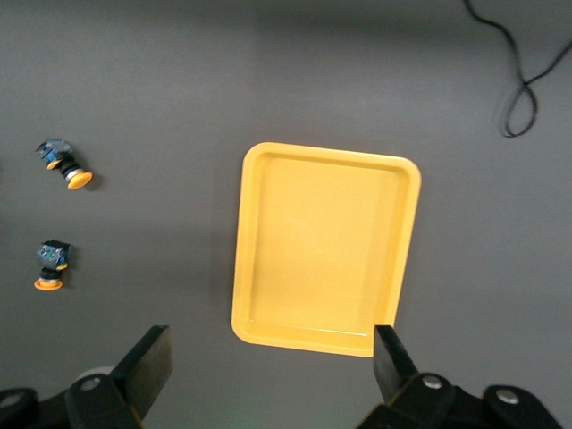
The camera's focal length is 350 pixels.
[request] I'd like the distance from the camera to pixel (312,404). Tell me briefly.
[reply] Depth: 25.0 inches.
[request] Guess how far pixel (148,386) is from the lens. Tell me briefly.
[reply] Somewhere near 5.1 inches.
[request] What's the range from the camera to pixel (106,25)? Tell me briefly.
[reply] Pixel (106,25) sits about 20.3 inches away.
[request] how far away is pixel (128,197) from pixel (106,25)
Tell me briefly.
[reply] Roughly 10.3 inches in a straight line.
[request] How far is pixel (481,214) from where the picture was taken? Tell me briefly.
[reply] Somewhere near 21.4 inches.
[request] Find the distance between pixel (388,189) and the camera. Tell me briefly.
[reply] About 21.3 inches from the camera.
[request] depth from camera for pixel (102,90)
Tell me briefly.
[reply] That's 21.1 inches.
